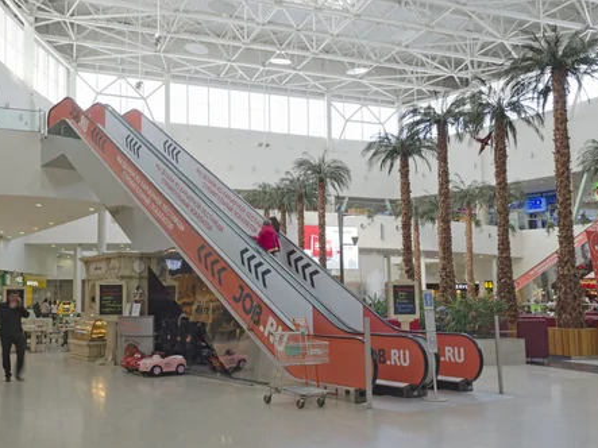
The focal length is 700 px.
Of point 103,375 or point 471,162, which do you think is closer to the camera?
point 103,375

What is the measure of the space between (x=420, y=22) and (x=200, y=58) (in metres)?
12.9

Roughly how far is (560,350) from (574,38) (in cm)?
772

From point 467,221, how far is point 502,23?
1134 cm

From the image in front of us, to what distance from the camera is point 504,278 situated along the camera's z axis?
18.3m

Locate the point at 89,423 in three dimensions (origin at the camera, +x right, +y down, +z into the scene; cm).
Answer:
(-232, 221, 798)

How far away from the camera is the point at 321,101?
48472 mm

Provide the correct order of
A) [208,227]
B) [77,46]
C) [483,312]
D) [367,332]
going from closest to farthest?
[367,332] → [208,227] → [483,312] → [77,46]

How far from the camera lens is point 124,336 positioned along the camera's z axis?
14733 millimetres

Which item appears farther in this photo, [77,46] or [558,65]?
[77,46]

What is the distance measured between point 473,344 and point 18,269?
30.2 meters

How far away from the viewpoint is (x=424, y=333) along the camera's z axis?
10444 millimetres

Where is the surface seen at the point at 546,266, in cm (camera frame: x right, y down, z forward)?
(1321, 228, 3712)

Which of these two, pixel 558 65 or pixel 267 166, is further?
pixel 267 166

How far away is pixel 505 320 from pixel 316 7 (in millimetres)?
20075

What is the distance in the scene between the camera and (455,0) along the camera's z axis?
31.3 m

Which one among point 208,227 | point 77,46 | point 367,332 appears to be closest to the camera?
point 367,332

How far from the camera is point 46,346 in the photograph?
814 inches

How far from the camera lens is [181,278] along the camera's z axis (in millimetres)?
12819

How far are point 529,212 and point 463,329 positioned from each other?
32515 millimetres

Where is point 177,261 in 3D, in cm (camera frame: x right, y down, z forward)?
(-221, 67, 1294)

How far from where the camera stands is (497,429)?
7.14m

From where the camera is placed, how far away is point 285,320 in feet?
31.9
